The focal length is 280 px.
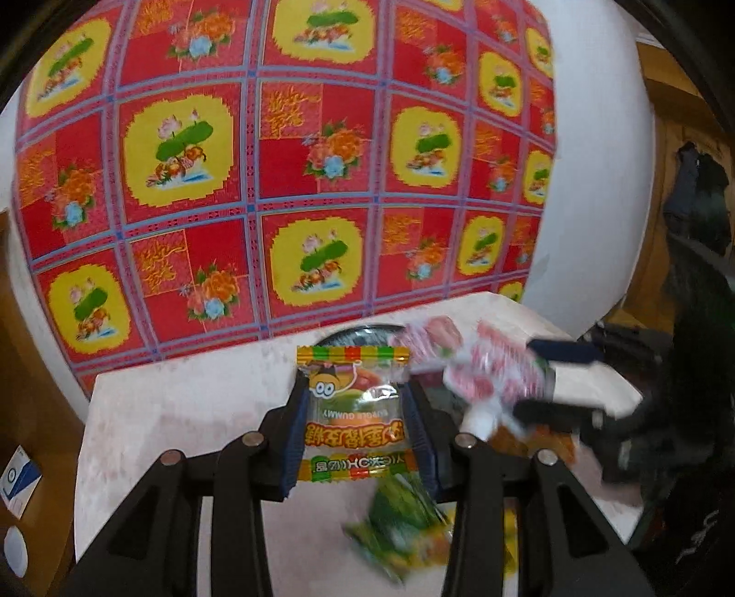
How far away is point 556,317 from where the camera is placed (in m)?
0.807

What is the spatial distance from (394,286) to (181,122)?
34.4 centimetres

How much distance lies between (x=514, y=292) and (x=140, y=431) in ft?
2.317

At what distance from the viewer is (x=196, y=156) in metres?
0.208

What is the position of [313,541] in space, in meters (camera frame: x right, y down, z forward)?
(-0.028, 0.151, 0.138)

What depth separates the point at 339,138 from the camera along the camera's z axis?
0.863ft

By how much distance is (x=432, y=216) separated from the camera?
371 millimetres

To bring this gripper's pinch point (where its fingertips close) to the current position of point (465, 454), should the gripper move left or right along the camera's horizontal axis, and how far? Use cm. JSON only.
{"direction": "right", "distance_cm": 3.2}

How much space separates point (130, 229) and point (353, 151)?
0.843 feet

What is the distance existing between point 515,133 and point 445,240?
24.5 cm

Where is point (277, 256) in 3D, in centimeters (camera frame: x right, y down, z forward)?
(-8.9, -6.3, 30.5)

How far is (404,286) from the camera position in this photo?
0.411m

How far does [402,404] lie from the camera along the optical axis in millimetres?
111

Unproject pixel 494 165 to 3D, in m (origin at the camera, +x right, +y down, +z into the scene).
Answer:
(0.223, -0.239, 0.369)

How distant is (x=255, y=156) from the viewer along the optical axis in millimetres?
236

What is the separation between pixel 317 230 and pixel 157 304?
0.205 m

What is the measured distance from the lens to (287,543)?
0.442 ft

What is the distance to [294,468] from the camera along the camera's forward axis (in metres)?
0.077

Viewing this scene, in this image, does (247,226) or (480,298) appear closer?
(247,226)

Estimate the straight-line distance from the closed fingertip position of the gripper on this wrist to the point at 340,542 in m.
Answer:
0.117

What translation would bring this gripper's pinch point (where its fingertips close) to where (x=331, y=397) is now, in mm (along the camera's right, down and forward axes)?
(-9, -2, -24)

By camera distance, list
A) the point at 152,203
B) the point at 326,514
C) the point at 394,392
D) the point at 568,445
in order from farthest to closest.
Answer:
the point at 152,203
the point at 568,445
the point at 326,514
the point at 394,392

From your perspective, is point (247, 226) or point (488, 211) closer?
point (247, 226)

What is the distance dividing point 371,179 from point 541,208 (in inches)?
16.52

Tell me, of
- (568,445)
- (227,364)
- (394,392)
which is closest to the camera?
(394,392)

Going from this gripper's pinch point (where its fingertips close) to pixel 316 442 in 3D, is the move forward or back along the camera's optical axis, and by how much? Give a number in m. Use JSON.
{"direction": "back", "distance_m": 0.036}

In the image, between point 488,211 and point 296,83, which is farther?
point 488,211
